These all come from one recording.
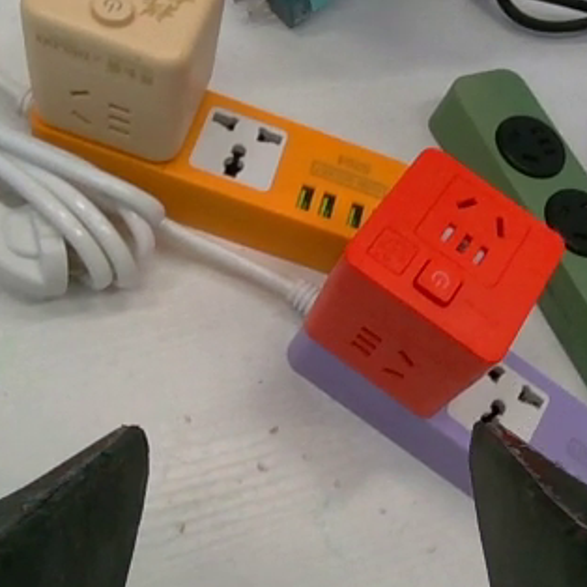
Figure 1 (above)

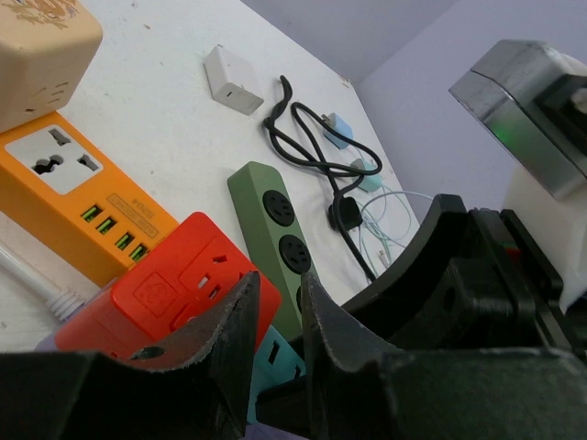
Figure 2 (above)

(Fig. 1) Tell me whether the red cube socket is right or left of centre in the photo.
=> Right
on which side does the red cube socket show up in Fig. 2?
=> Left
